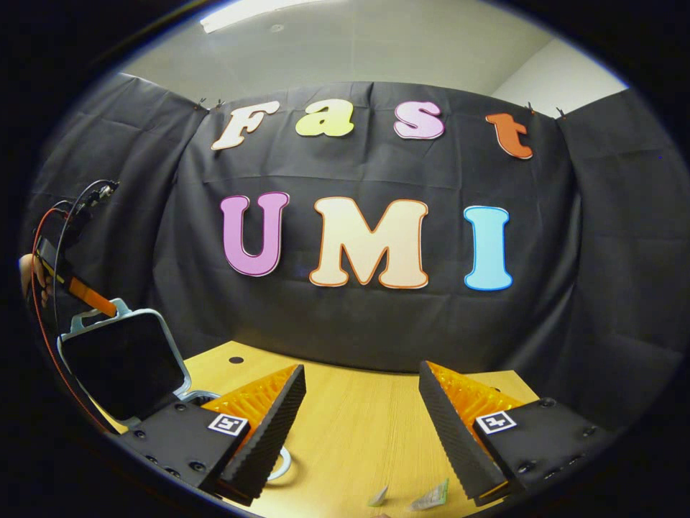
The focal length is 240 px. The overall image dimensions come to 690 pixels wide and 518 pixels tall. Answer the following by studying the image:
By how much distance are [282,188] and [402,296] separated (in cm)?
56.9

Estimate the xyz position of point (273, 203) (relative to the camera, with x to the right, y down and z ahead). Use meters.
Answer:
(-0.241, -0.208, 0.724)

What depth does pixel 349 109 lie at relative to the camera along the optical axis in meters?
0.756

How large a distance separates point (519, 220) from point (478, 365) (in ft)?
2.005

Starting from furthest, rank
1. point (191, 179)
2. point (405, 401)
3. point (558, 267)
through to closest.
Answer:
point (191, 179), point (558, 267), point (405, 401)

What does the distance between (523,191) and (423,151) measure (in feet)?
1.374

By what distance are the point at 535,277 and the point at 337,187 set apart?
78.8 centimetres

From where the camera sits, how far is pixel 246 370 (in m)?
0.614

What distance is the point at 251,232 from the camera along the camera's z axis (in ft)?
2.460

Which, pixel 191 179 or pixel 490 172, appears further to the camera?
pixel 191 179

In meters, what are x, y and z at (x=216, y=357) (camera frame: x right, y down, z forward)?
(-0.459, 0.384, 0.643)

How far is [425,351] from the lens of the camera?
26.42 inches

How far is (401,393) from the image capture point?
22.12 inches

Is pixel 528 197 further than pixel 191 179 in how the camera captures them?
No

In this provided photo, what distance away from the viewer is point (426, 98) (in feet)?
2.366

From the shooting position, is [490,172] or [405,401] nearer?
[405,401]

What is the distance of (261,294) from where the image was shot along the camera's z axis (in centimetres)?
74.2

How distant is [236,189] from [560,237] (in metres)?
1.266

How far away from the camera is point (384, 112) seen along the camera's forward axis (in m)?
0.748

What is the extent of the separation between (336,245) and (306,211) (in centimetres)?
16.0

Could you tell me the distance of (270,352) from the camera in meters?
0.770

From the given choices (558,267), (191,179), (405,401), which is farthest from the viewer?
(191,179)

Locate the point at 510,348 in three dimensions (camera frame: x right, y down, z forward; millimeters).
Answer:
(616, 382, 634)
